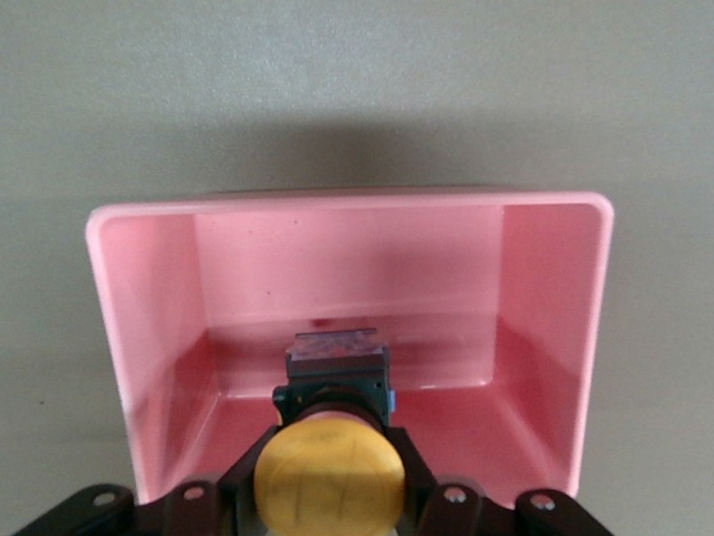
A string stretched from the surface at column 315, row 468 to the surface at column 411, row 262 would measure 11 cm.
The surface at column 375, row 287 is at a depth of 22 cm.
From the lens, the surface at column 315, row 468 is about 12 cm away.
